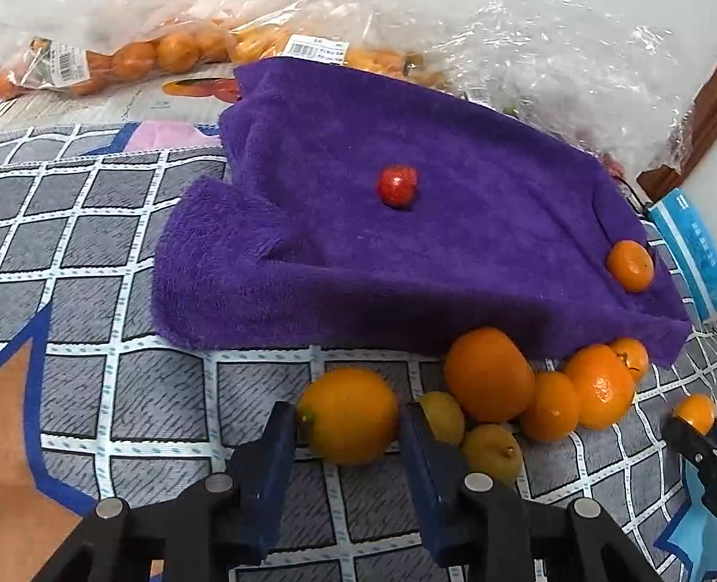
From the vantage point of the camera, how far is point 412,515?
11.8 cm

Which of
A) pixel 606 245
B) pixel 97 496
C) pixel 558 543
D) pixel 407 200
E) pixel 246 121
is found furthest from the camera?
pixel 606 245

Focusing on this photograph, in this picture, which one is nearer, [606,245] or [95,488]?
[95,488]

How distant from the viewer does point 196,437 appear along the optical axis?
11.0 centimetres

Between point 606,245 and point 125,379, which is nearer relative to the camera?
point 125,379

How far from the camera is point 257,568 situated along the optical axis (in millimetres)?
89

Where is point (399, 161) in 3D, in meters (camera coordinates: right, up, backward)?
(0.028, 0.088, -0.240)

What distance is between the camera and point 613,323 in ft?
0.56

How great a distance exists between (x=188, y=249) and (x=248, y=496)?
0.08 m

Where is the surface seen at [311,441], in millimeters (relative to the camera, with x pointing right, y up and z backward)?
(-15, -48, -111)

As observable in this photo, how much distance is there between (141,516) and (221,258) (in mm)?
81

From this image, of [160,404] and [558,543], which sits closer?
[558,543]

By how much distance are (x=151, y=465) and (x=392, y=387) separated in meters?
0.10

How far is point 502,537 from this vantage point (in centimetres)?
5.6

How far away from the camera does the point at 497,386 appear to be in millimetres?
130

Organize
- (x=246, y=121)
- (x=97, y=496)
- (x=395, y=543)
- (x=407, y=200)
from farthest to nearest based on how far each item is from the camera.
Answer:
(x=407, y=200) > (x=246, y=121) > (x=395, y=543) > (x=97, y=496)

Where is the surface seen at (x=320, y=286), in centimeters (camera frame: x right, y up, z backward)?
(-1.3, 0.2, -12.3)

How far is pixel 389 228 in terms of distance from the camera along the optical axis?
197mm

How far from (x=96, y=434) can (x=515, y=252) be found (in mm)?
240

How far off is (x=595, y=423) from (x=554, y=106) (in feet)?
0.99

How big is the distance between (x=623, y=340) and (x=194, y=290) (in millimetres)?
227

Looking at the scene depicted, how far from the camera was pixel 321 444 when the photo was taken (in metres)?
0.11

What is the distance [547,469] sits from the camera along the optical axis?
0.467 feet
